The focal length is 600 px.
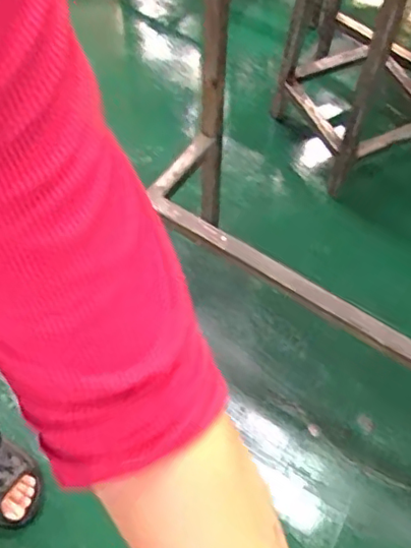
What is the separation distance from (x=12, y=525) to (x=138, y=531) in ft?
2.883

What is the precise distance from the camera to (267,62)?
174.8 centimetres

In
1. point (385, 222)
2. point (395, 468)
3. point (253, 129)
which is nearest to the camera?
point (395, 468)

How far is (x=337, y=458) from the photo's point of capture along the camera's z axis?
1.113 m

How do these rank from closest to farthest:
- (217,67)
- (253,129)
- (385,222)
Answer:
(217,67), (385,222), (253,129)

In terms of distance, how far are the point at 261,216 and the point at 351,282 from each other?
0.283 meters

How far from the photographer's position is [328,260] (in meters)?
1.464

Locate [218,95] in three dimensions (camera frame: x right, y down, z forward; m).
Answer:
(0.024, -0.303, 1.006)

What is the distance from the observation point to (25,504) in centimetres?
105.8

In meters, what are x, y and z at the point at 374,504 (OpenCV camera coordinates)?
(0.310, 0.419, 1.079)

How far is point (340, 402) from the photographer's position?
1.137 metres

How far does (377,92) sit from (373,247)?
403 mm

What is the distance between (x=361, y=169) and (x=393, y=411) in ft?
1.970

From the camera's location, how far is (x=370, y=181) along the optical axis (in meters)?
1.427

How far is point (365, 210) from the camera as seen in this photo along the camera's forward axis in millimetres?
1394

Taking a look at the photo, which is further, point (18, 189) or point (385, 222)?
point (385, 222)

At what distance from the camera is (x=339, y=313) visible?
2.917 feet

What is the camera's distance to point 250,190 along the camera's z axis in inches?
60.61

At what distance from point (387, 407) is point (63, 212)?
3.428 feet

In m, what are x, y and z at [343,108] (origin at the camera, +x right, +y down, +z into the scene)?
(0.367, -0.440, 1.550)

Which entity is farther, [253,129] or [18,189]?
[253,129]

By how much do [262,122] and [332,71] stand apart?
0.739ft
